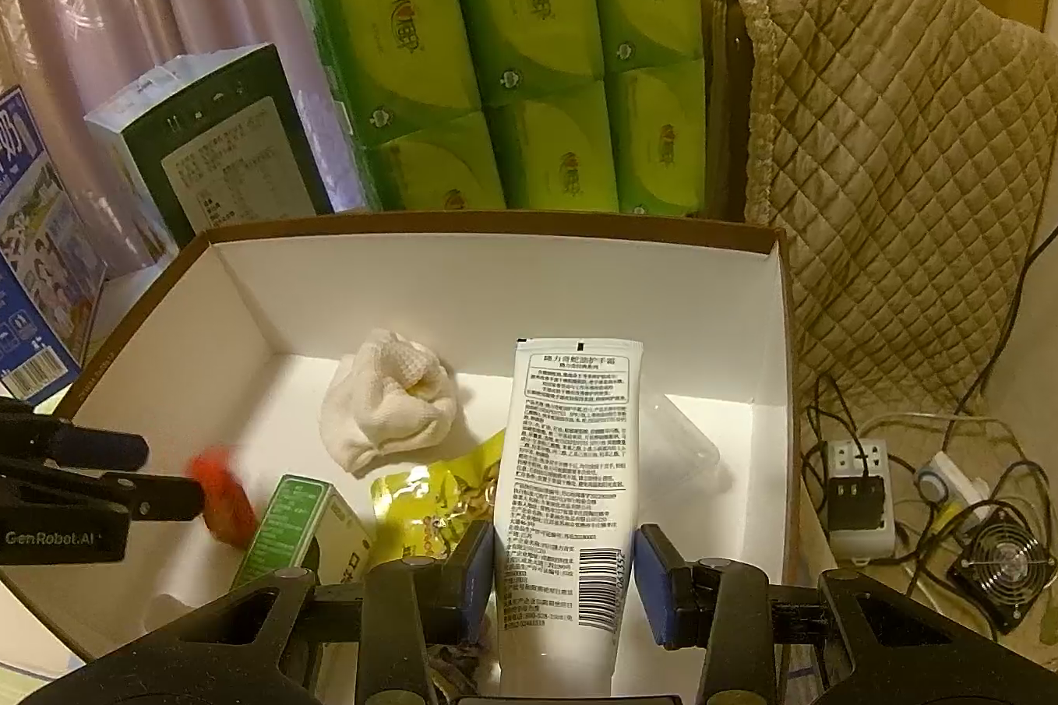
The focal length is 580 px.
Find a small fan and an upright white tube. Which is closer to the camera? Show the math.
Small fan: at (1003, 568), depth ≈ 50.6 cm
Upright white tube: at (571, 451), depth ≈ 13.1 cm
Comparison: 13.1 < 50.6
Closer to the camera: upright white tube
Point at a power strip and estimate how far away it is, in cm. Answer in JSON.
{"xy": [862, 543], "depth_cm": 56.0}
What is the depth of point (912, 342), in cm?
63.5
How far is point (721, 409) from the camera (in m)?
0.323
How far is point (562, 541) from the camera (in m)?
0.121
